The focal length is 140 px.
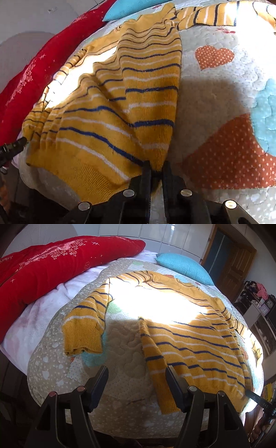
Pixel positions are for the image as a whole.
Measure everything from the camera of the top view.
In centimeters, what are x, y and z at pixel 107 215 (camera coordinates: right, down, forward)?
(-1.6, 4.9, 5.6)

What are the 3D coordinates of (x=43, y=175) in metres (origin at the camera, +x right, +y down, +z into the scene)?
(-0.182, 0.111, 0.209)

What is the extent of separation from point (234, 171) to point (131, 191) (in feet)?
0.272

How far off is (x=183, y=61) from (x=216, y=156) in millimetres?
142

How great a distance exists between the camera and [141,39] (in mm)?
294

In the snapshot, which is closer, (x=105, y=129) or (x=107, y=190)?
(x=107, y=190)

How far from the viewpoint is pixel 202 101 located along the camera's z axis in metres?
0.139

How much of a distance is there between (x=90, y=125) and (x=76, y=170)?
6.2 centimetres

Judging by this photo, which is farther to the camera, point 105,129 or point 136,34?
point 136,34

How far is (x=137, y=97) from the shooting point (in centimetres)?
16.5

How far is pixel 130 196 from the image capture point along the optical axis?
0.071m

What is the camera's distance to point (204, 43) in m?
0.194

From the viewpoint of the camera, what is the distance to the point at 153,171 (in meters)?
0.114

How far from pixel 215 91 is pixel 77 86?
0.283 m

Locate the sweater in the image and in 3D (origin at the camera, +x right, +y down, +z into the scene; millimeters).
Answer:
(119, 106), at (-25, -8, 188)

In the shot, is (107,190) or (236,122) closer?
(236,122)

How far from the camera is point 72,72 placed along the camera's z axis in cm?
45.8

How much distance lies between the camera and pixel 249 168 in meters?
0.083
